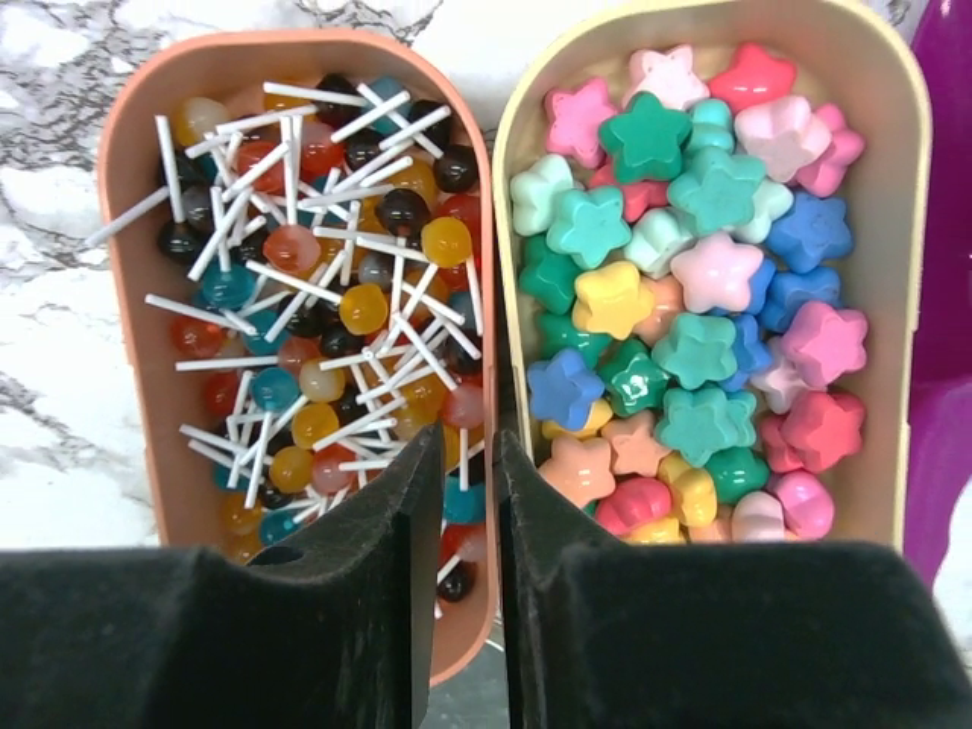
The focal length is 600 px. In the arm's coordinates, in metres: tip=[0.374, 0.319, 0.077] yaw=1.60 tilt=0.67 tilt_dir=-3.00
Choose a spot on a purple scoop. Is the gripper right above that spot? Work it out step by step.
Purple scoop: pixel (939, 467)
Going straight down, the gripper lands at: (477, 422)
Error right in the image ≈ 0.130 m
Error up in the image ≈ -0.013 m
Image right, in the arm's axes = (cos(yaw), sin(yaw)) = (cos(1.60), sin(1.60)) = (-0.029, 1.000)
Image up, in the arm's axes = (-sin(yaw), cos(yaw)) = (-1.000, -0.029)
Move = error right · image right + error up · image up = 0.130 · (-0.029, 1.000) + (-0.013) · (-1.000, -0.029) = (0.009, 0.130) m
New position = tip + move = (0.374, 0.319) + (0.009, 0.130) = (0.383, 0.449) m
Distance to move = √(0.009² + 0.130²) = 0.130 m
Lined up (within 0.02 m)? 0.130 ≥ 0.02, so no
